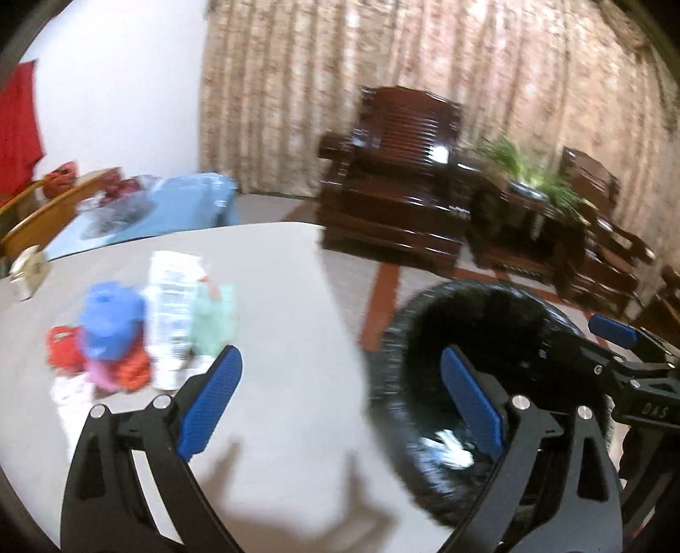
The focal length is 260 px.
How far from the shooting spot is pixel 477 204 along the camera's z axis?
161.7cm

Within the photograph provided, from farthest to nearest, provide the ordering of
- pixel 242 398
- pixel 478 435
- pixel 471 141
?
pixel 471 141 → pixel 242 398 → pixel 478 435

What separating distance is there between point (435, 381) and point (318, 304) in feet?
0.71

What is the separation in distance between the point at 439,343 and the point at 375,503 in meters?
0.24

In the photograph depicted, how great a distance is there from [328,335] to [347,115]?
1926mm

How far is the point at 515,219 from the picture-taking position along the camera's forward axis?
173.6 cm

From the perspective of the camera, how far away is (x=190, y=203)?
61.4 cm

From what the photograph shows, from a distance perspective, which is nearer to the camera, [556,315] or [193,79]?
[556,315]

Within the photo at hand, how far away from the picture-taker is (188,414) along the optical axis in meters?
0.06

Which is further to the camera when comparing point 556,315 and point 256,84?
point 256,84

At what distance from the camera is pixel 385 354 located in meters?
0.24

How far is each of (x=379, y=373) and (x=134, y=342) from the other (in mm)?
243

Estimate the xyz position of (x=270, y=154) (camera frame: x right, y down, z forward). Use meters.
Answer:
(-0.619, -1.073, 2.012)

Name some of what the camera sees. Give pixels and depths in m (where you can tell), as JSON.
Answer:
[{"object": "white printed packet", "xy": [170, 315], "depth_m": 0.209}, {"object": "small box", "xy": [28, 272]}, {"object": "white table", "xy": [276, 332], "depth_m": 0.289}, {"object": "bin", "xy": [480, 323], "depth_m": 0.349}, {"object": "pale green bag", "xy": [213, 319], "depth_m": 0.229}, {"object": "blue-covered table", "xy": [170, 209], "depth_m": 0.580}]

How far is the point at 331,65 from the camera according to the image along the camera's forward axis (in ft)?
4.99

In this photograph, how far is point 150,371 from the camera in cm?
19.8

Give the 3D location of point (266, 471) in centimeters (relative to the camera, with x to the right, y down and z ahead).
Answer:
(-6.0, 15.4, 16.1)

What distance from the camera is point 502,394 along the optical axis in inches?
2.79
